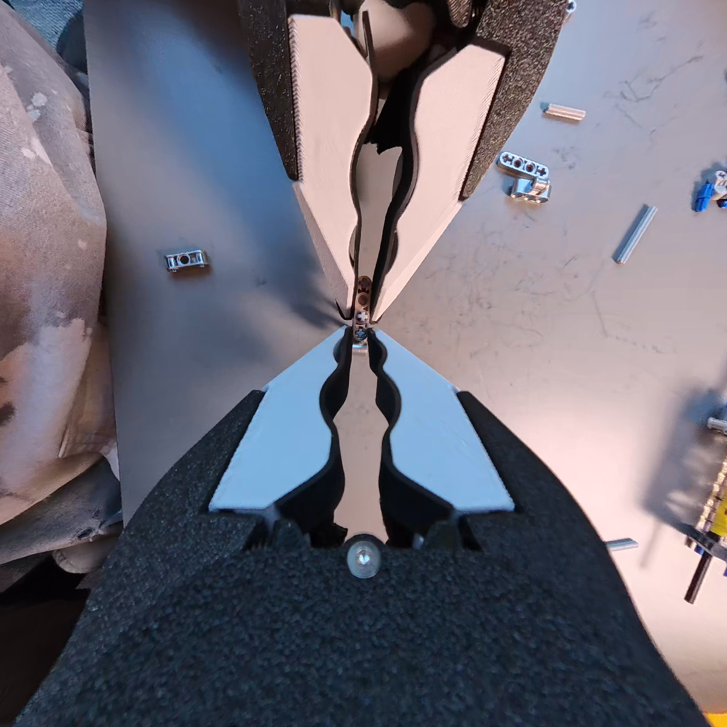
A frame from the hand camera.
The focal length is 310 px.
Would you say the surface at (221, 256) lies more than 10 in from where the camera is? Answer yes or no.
No.
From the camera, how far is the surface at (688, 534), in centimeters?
20.8
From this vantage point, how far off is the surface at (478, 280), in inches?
7.5
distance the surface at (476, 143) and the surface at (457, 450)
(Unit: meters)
0.103
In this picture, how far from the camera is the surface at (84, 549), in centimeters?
23.3
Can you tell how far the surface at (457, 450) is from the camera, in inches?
3.0
